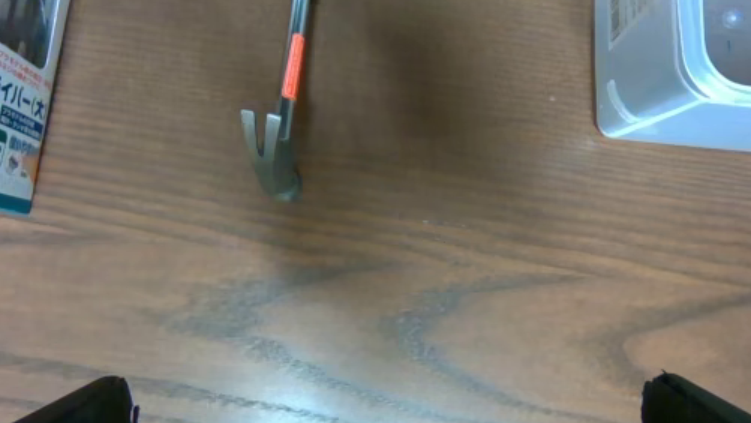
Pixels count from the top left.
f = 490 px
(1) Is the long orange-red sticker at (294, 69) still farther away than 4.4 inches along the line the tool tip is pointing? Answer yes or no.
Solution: yes
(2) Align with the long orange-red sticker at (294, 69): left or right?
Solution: Hmm, left.
